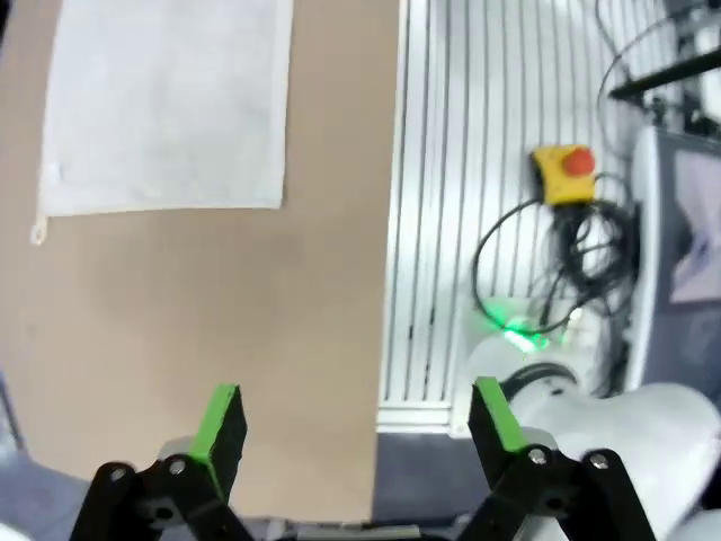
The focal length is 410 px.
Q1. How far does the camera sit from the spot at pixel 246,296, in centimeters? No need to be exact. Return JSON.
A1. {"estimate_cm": 44}

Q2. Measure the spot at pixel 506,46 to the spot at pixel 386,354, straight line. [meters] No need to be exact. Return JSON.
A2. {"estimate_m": 0.50}

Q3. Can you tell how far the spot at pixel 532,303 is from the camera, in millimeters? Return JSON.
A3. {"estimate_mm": 581}

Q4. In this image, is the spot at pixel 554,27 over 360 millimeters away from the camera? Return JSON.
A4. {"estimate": true}

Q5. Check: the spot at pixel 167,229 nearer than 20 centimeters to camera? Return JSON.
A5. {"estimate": false}

